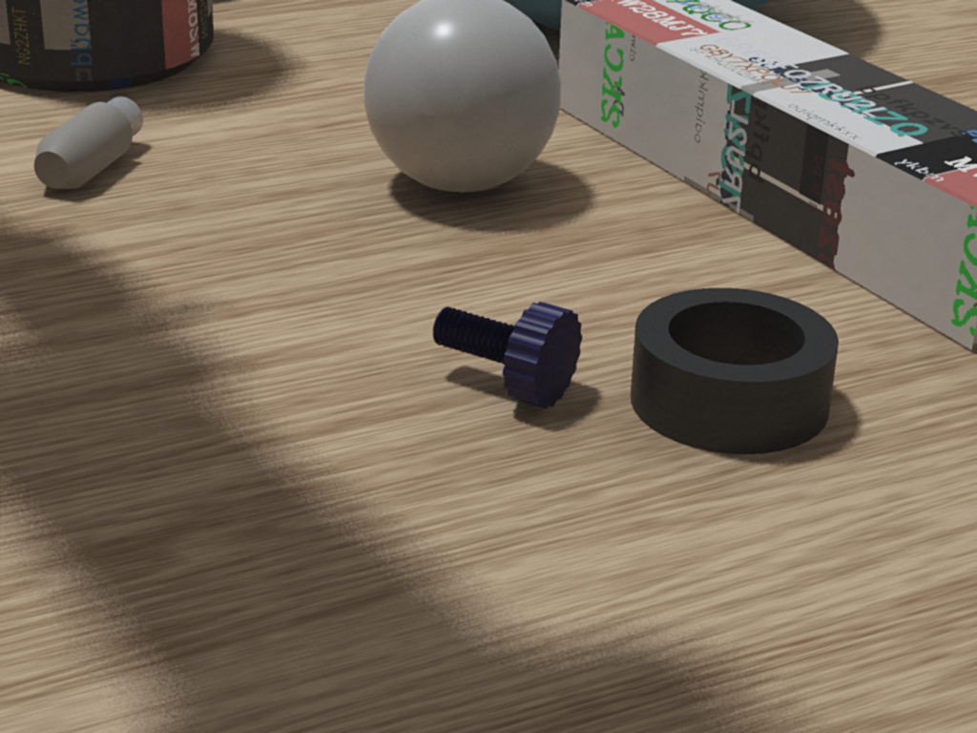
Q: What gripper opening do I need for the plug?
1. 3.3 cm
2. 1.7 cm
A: 2
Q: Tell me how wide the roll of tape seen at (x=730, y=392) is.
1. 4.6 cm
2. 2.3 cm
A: 1
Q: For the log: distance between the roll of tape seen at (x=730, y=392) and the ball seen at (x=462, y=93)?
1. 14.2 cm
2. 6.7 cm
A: 1
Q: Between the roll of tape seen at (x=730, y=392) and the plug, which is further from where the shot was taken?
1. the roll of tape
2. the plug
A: 2
